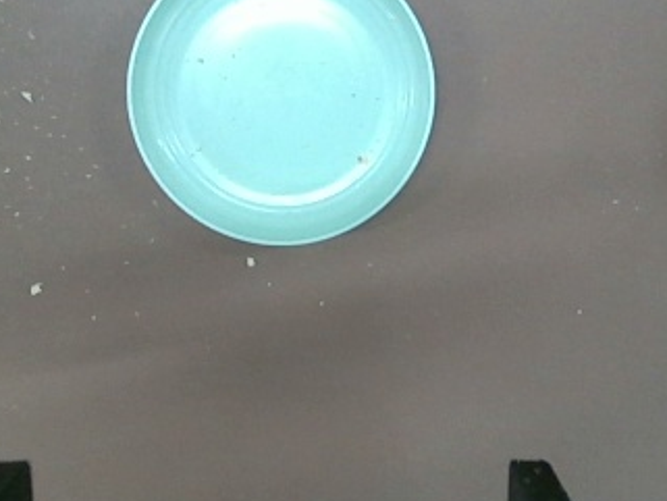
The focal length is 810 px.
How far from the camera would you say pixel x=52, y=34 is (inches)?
20.3 in

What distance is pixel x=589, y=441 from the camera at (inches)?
23.9 in

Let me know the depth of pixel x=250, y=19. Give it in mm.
512 mm

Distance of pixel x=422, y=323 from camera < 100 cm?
Yes

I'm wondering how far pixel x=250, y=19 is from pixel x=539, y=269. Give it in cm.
26.3 cm

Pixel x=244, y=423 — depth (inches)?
23.3 in

